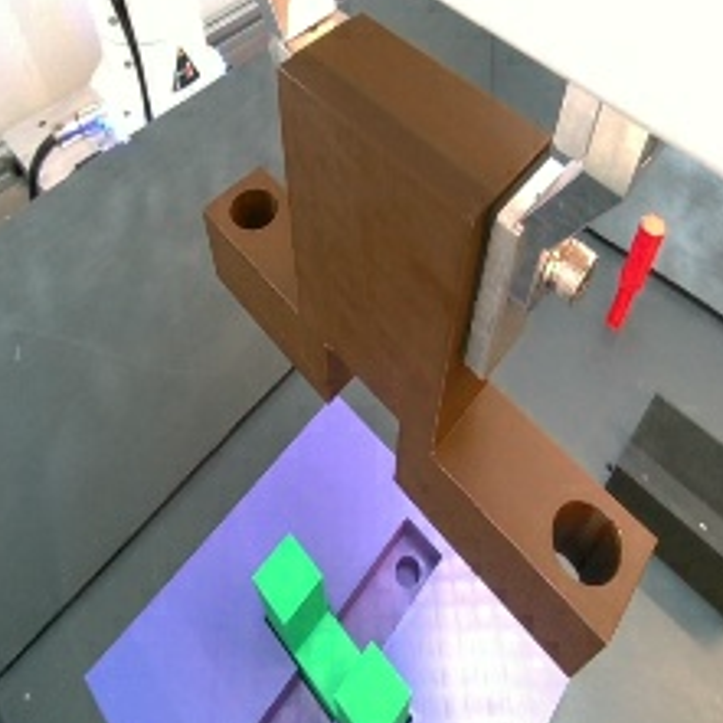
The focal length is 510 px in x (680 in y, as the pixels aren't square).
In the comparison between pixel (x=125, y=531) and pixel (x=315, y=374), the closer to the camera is pixel (x=315, y=374).
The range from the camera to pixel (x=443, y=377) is 14.4 cm.
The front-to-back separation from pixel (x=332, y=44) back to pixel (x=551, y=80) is 46.2 cm.
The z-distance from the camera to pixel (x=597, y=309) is 54.5 cm.
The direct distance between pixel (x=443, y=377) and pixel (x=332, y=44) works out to 7.6 cm.
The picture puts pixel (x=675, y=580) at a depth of 40.6 cm.
